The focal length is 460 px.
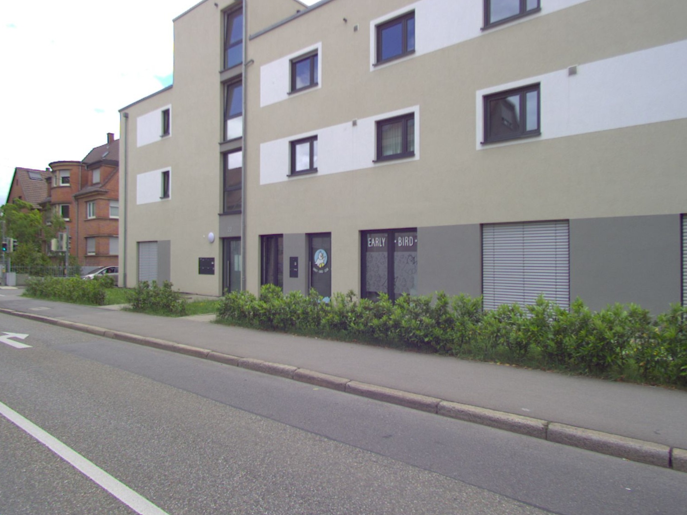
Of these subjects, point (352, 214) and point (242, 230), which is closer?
point (352, 214)

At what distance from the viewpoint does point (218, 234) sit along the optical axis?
60.7 ft

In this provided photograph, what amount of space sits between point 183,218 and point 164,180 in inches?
106

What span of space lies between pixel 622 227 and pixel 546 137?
8.34ft

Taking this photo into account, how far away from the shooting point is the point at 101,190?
114 feet

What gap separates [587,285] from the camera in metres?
10.3

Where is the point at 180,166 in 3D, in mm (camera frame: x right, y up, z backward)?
(-7358, 3982, -20293)

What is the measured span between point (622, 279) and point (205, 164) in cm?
1546

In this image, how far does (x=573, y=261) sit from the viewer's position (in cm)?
1044

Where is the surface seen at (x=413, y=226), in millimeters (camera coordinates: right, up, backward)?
(1949, 854, -12927)

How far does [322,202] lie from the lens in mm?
15002

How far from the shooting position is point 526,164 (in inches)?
434

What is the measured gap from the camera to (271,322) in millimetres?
9626

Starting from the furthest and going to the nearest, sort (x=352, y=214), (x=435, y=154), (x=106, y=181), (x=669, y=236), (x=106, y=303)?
1. (x=106, y=181)
2. (x=106, y=303)
3. (x=352, y=214)
4. (x=435, y=154)
5. (x=669, y=236)

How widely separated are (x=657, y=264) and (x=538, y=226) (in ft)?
7.94

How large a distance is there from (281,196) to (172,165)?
296 inches

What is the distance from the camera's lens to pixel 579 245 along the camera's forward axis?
10.4 m

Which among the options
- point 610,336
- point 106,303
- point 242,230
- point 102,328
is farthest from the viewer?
point 242,230

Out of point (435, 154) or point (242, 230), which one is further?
point (242, 230)

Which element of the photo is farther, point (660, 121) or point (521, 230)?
point (521, 230)

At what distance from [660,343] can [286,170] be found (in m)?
12.5

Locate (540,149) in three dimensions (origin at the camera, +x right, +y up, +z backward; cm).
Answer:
(454, 244, -1085)

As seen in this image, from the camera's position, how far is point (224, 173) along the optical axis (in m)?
18.6
